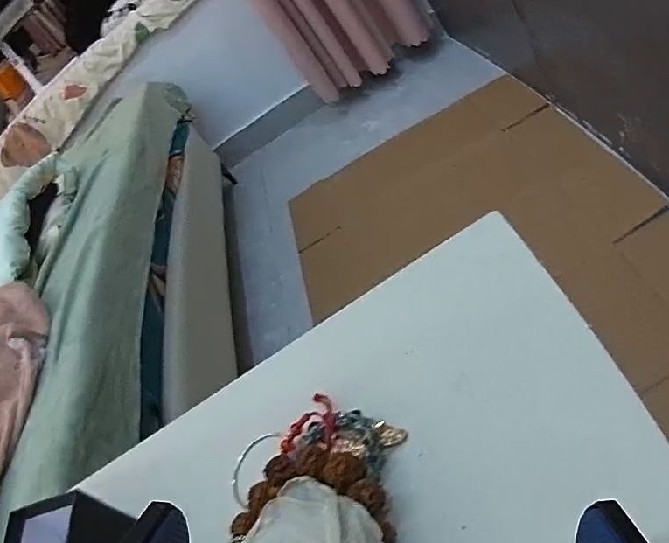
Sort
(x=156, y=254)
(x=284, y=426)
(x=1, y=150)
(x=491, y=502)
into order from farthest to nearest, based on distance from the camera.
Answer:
(x=1, y=150) → (x=156, y=254) → (x=284, y=426) → (x=491, y=502)

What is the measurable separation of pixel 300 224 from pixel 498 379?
112.6 cm

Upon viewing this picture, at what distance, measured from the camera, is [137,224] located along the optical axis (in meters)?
0.941

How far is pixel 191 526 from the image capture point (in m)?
0.312

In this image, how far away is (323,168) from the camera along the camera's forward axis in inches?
58.75

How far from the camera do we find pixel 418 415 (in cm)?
27.3

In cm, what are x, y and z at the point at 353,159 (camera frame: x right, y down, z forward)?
(4.8, -30.2, 143.2)

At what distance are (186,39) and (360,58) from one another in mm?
549

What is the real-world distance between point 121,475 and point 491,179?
91.4 cm

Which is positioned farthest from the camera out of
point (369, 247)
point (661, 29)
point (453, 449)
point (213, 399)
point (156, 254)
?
point (369, 247)

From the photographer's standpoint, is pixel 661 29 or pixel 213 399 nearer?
pixel 213 399

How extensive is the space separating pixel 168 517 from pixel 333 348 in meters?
0.246

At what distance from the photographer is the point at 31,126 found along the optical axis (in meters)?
1.580

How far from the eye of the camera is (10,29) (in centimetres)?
145.7

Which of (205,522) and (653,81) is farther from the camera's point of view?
(653,81)

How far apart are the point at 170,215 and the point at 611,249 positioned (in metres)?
0.879

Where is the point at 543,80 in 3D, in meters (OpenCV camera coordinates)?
(0.455, -0.446, 1.102)

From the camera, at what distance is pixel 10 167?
1.635 metres

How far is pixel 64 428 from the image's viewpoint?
51.4cm

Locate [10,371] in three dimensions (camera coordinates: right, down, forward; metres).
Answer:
(-0.434, 0.113, 0.615)

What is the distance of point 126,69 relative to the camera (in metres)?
1.569

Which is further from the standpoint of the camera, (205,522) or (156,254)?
(156,254)

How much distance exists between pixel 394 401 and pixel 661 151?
0.722 meters
